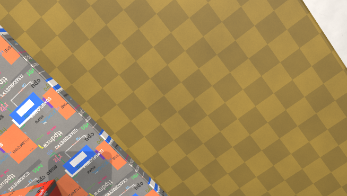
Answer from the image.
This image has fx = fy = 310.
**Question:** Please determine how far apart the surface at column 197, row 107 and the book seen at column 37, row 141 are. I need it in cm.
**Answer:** About 13.4cm.

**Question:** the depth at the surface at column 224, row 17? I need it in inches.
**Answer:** About 9.4in.

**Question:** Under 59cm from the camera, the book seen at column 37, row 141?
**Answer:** Yes.

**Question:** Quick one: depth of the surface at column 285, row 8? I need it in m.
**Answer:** About 0.237m.

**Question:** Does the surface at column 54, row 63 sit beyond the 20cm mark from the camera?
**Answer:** Yes.

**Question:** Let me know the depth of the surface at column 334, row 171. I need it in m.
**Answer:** About 0.267m.

